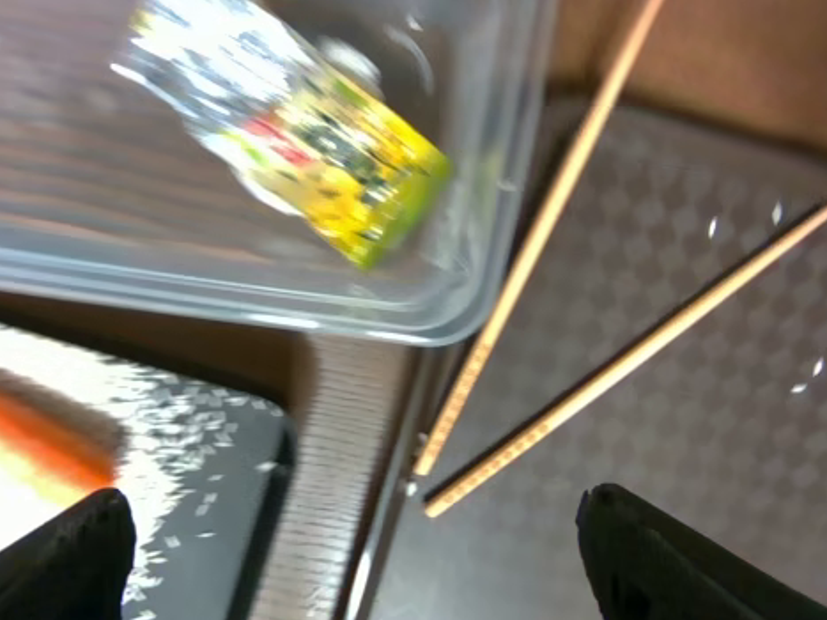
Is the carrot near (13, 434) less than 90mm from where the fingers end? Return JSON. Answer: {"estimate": false}
